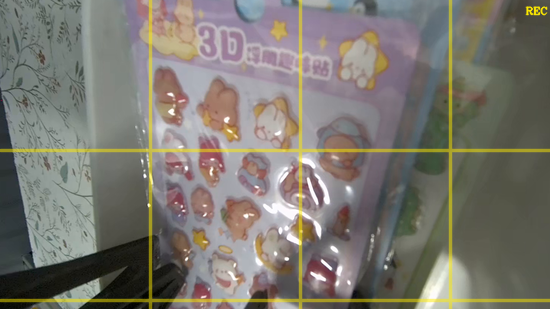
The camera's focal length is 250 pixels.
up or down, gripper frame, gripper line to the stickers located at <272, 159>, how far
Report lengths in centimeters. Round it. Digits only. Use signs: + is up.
5

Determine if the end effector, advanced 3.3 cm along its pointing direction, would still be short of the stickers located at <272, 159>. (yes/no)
No

